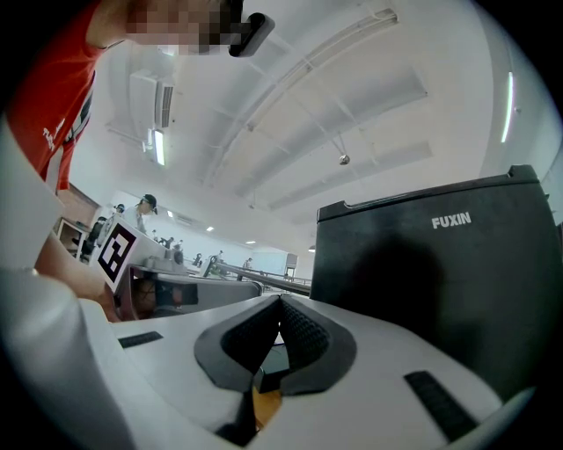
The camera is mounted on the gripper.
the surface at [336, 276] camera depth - 0.19 metres.
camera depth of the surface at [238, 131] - 2.21 metres.
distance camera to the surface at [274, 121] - 2.21 metres.
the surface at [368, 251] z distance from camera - 0.16 metres.
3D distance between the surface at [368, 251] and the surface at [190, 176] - 5.36 metres.
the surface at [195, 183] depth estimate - 4.33 metres.
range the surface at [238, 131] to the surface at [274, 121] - 0.72 metres.
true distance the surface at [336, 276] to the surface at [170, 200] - 6.03 metres.
